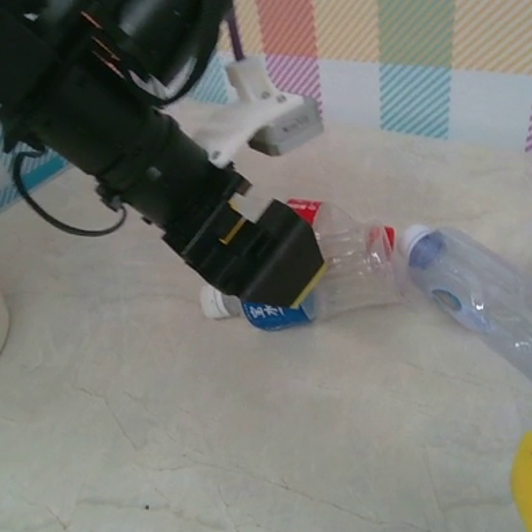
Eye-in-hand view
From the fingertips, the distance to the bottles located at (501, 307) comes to 12.7 in.
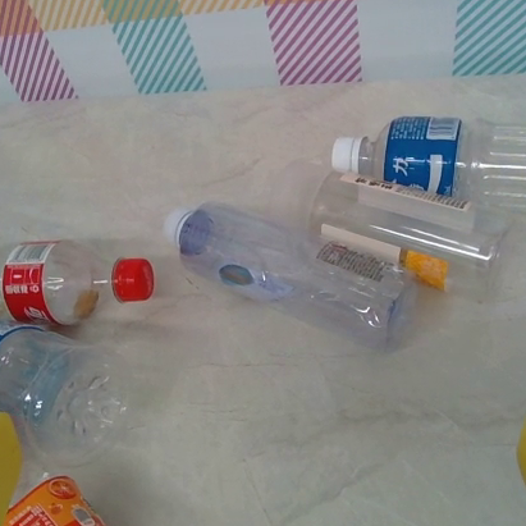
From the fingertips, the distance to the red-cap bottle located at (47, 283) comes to 11.2 in.
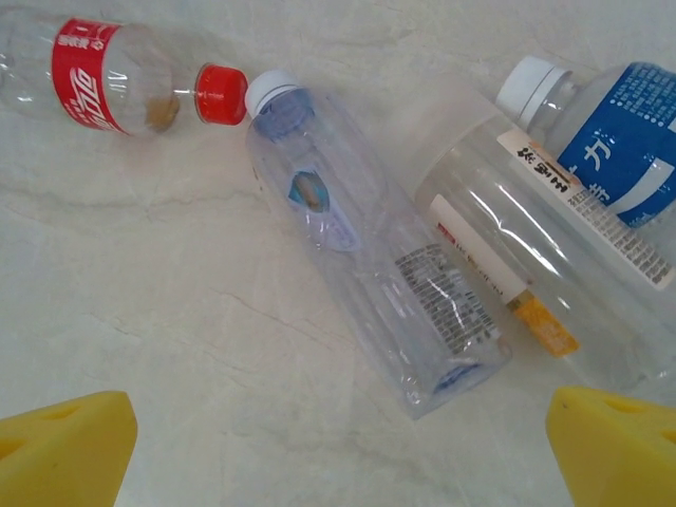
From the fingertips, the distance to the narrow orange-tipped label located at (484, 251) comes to 4.3 in.
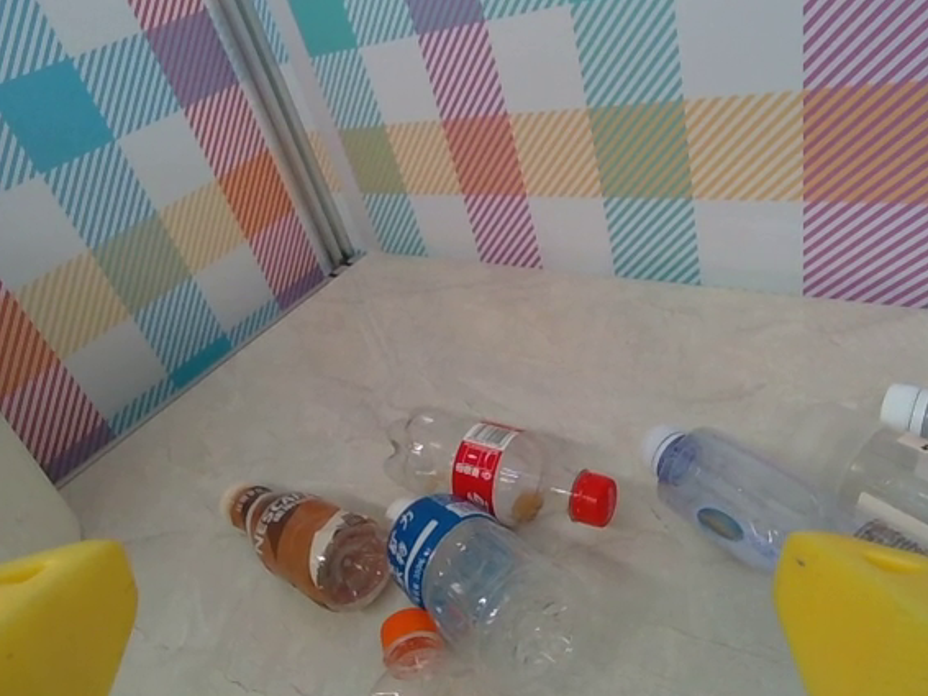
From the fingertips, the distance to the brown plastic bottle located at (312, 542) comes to 12.2 in.
